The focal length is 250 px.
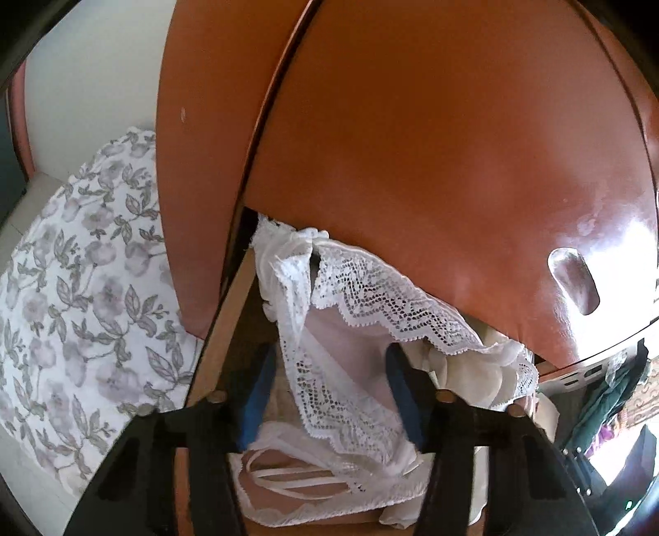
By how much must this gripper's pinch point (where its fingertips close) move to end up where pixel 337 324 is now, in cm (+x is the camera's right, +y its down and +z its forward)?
(0.4, -1.6, -1.1)

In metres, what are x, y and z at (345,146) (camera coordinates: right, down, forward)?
(0.006, -0.046, 0.076)

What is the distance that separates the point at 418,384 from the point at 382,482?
0.210ft

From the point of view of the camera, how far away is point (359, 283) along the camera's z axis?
115 mm

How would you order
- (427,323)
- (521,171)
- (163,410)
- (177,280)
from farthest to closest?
1. (163,410)
2. (177,280)
3. (427,323)
4. (521,171)

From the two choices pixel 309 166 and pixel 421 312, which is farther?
pixel 421 312

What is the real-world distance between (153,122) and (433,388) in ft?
2.340

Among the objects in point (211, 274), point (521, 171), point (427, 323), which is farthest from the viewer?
point (211, 274)

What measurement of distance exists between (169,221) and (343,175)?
0.101 metres

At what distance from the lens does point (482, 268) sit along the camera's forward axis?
0.360 ft

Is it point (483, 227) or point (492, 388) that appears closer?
point (483, 227)

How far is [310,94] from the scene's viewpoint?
0.201ft

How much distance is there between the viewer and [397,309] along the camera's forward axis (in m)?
0.113

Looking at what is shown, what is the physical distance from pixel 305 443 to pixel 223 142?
138 millimetres

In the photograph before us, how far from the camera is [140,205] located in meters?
0.345

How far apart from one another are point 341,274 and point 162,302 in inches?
12.48

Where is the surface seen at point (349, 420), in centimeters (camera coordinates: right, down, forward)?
(0.9, 6.2, 10.3)

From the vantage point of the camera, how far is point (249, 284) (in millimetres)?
130

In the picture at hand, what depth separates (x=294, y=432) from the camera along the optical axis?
0.351 feet

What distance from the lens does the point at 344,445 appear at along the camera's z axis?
0.098 metres

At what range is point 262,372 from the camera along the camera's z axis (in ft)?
0.315

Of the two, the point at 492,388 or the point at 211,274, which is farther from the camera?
the point at 211,274

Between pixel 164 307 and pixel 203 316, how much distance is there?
13.3 cm

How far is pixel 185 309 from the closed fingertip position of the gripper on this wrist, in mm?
174

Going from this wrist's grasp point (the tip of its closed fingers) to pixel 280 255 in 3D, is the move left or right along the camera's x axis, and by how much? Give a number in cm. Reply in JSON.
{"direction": "left", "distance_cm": 2.1}

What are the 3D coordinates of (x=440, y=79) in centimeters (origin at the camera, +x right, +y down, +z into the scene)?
(3.1, -5.7, 4.9)

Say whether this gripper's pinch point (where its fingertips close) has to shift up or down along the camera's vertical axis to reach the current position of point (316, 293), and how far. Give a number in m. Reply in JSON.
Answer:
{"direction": "up", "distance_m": 0.031}
